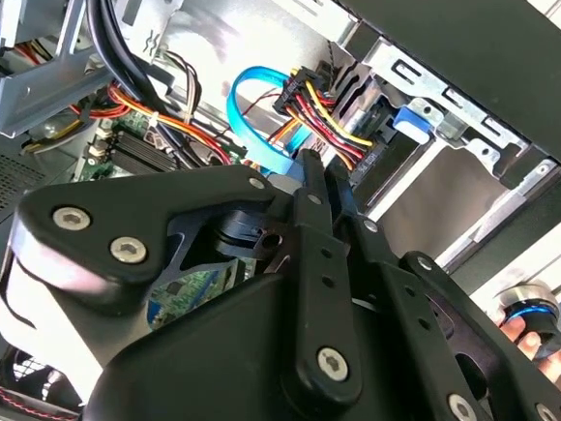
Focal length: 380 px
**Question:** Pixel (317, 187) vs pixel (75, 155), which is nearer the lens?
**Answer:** pixel (317, 187)

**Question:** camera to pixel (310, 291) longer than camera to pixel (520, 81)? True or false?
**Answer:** false

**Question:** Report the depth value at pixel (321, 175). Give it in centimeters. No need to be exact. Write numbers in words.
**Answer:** fourteen centimetres

